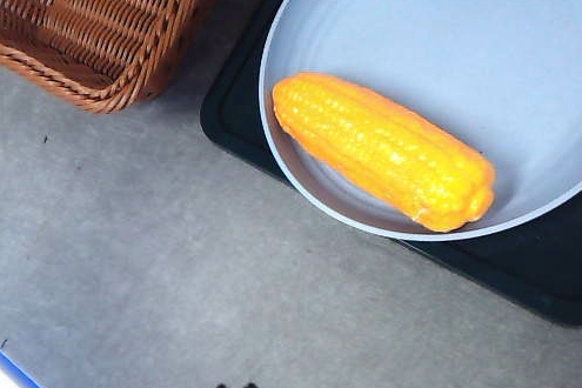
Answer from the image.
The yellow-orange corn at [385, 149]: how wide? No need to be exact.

Roughly 5 cm.

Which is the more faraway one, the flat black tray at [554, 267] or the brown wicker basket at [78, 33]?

It would be the brown wicker basket.

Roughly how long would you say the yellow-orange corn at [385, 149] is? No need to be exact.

13 cm or so.

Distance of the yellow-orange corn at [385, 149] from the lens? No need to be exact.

Roughly 27 cm.

